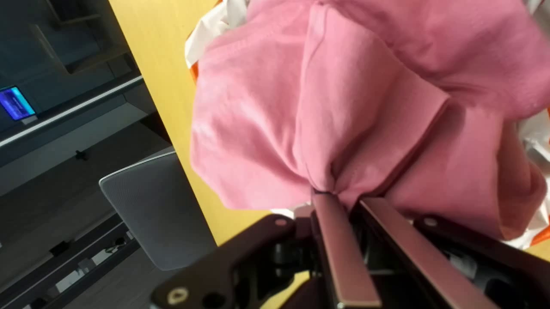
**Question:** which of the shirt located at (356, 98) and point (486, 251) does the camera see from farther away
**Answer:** The shirt located at (356, 98).

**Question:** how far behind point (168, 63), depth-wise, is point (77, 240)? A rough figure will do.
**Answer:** 187 cm.

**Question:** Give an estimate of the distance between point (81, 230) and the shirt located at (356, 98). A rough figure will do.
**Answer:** 300 cm.

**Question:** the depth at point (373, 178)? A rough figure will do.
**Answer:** 13 cm.

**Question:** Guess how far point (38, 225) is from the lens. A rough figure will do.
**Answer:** 266 cm.

